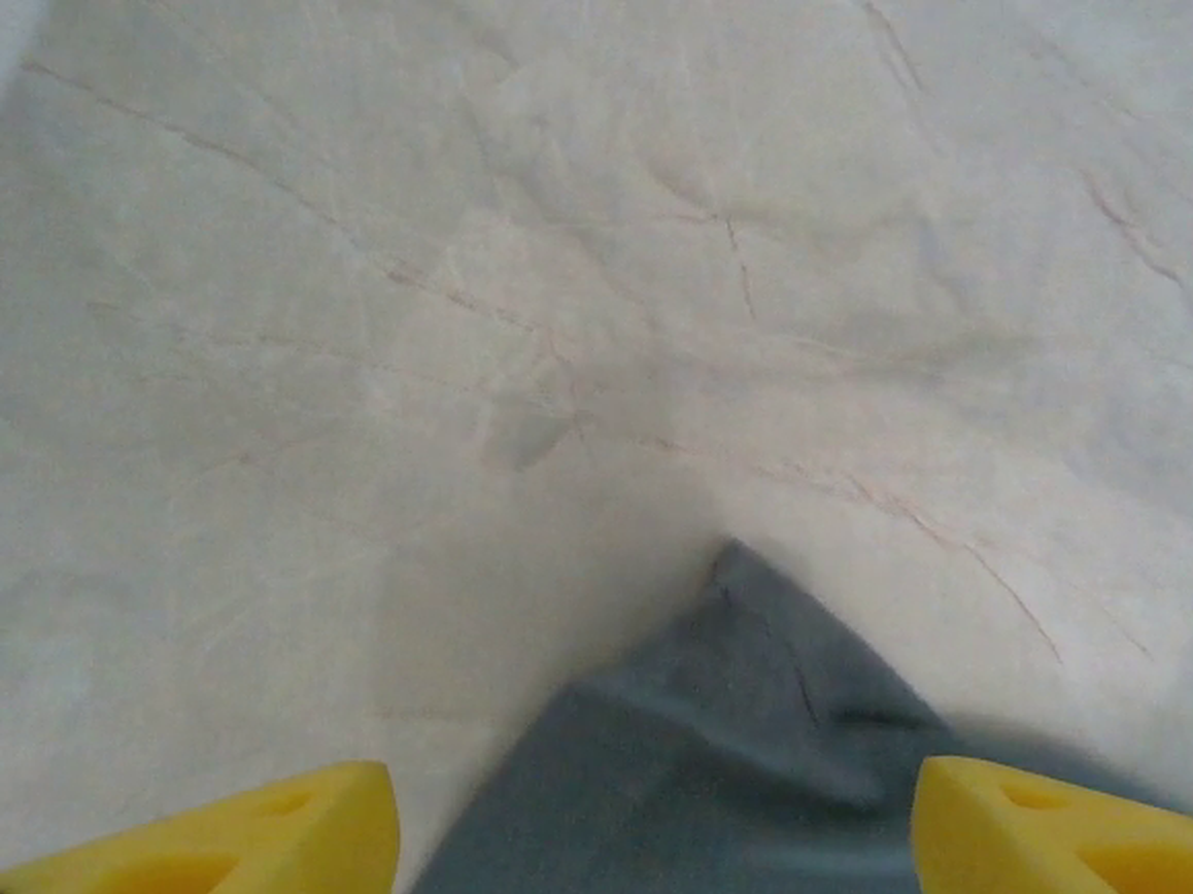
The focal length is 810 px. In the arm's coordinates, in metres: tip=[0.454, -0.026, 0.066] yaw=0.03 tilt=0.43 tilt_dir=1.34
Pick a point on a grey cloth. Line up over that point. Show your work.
Grey cloth: at (693, 824)
Going straight down, the gripper lands at: (623, 697)
Offset right in the image ≈ 0.011 m
Offset up in the image ≈ -0.023 m
Image right, in the arm's axes = (cos(yaw), sin(yaw)) = (cos(0.03), sin(0.03)) = (1.000, 0.030)
Image up, in the arm's axes = (-sin(yaw), cos(yaw)) = (-0.030, 1.000)
Move = offset right × image right + offset up × image up = 0.011 × (1.000, 0.030) + (-0.023) × (-0.030, 1.000) = (0.012, -0.023) m
Goal = tip + move = (0.454, -0.026) + (0.012, -0.023) = (0.466, -0.049) m
Distance to move = √(0.012² + (-0.023)²) = 0.026 m
Lined up before moving (within 0.02 m)? 0.026 ≥ 0.02, so no
